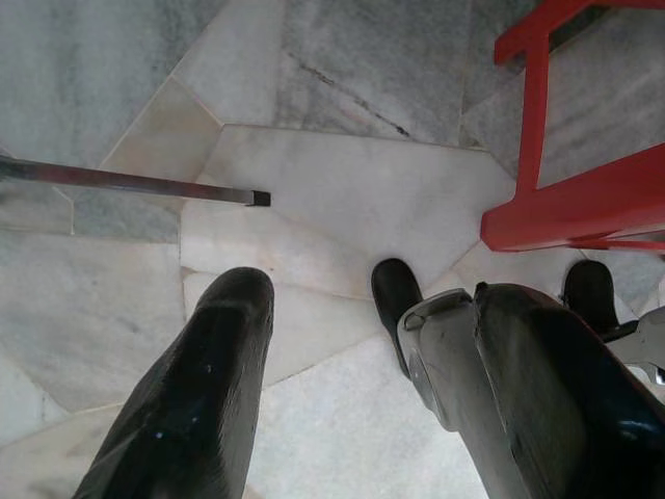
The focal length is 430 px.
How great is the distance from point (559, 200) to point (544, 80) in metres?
0.168

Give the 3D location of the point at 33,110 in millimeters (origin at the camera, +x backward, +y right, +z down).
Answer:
(-657, -479, -215)

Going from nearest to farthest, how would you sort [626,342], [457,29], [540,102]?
[626,342] → [540,102] → [457,29]

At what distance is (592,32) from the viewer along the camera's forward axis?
65.0cm

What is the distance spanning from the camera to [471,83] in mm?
648

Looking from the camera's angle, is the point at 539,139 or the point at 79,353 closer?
the point at 539,139

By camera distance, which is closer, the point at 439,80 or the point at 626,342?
the point at 626,342

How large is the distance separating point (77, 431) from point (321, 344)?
16.51 inches

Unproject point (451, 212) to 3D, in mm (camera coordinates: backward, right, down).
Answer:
(-654, 175, -54)

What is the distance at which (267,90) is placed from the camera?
2.138 feet

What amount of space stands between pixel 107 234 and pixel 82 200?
0.066m

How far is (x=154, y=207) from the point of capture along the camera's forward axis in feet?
2.160

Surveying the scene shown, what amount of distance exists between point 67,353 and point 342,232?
0.481 metres

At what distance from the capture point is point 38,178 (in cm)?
40.4

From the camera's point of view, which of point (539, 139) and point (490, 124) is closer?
point (539, 139)

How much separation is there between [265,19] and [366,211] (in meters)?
0.335

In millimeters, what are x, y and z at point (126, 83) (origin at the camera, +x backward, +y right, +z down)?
(-655, -332, -256)

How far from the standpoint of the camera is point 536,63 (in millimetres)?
536

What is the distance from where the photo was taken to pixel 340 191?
65.5 centimetres

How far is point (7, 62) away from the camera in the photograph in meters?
0.656

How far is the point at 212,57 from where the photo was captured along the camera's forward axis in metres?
0.651

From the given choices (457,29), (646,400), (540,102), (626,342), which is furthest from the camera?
(457,29)

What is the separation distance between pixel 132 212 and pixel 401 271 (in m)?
0.428
